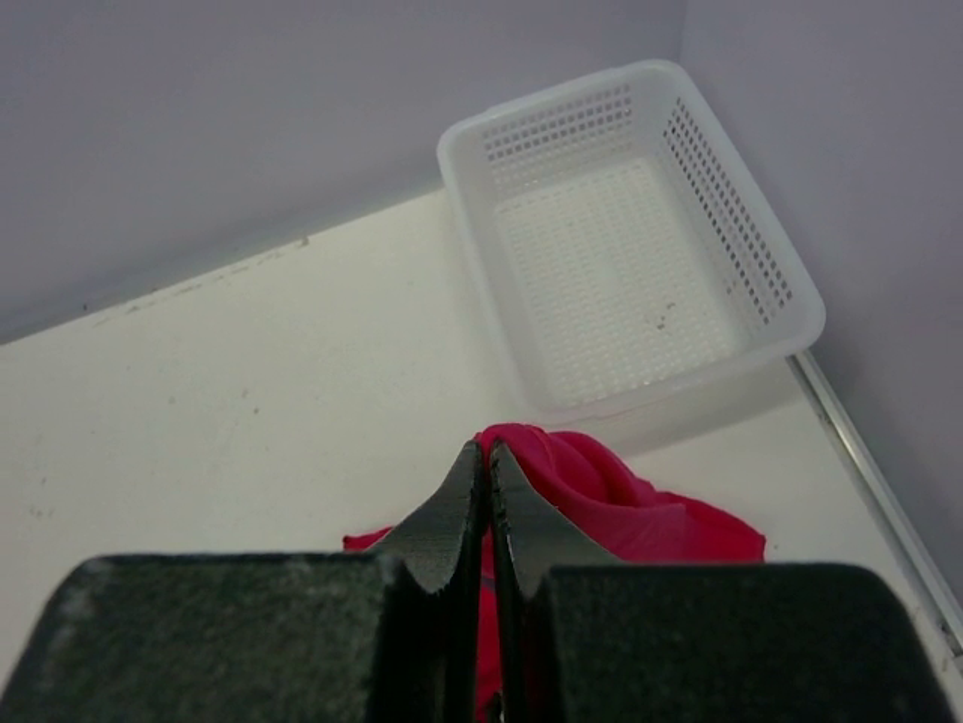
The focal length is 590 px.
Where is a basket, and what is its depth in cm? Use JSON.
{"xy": [640, 274], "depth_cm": 62.1}
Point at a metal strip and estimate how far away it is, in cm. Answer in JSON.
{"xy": [927, 579], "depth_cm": 48.4}
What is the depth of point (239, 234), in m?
0.727
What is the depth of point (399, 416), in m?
0.609
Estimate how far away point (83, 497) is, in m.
0.636
